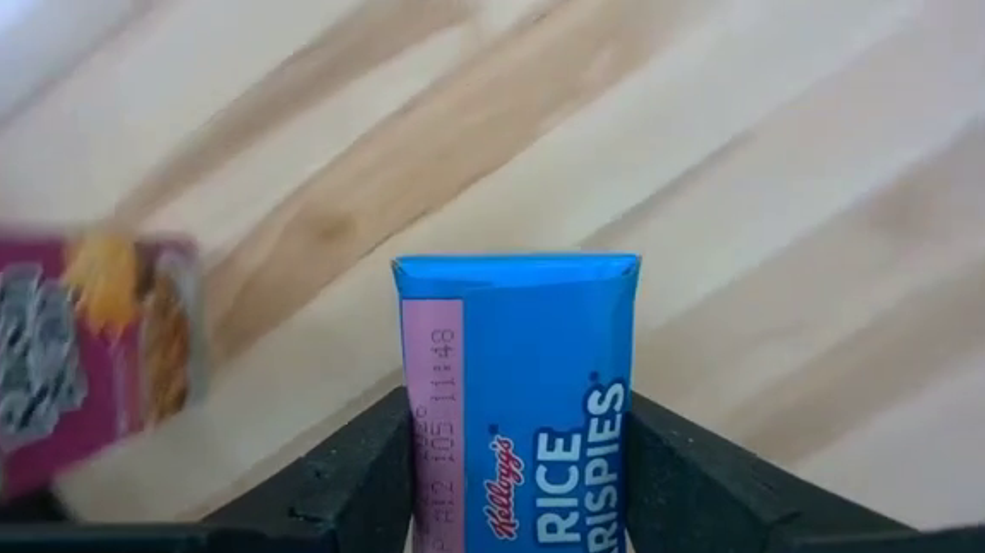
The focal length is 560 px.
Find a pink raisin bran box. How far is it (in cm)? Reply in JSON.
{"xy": [55, 332], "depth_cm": 16.4}
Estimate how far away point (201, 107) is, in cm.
22.9
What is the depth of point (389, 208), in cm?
22.8
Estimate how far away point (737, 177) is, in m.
0.216
